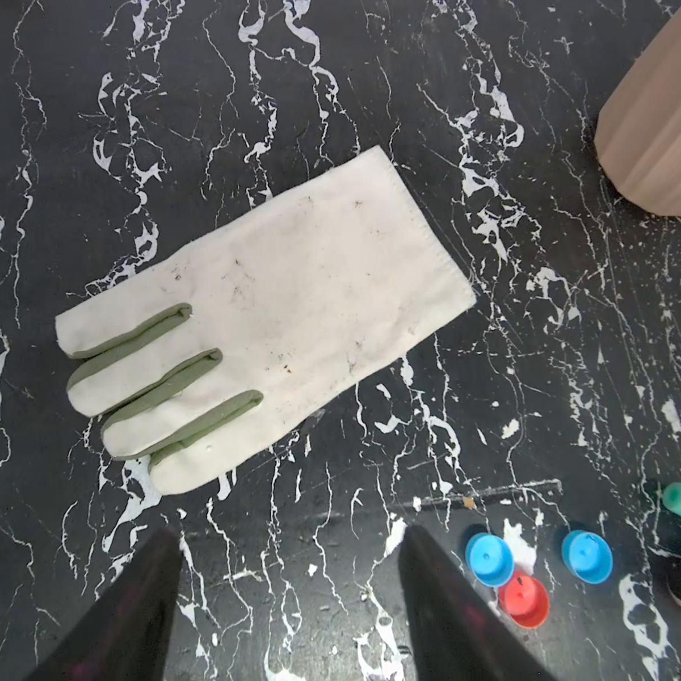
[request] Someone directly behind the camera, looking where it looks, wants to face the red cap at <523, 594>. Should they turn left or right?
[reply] Right
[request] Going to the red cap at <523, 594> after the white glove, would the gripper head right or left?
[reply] Right
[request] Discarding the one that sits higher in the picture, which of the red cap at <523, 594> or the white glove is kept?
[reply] The red cap
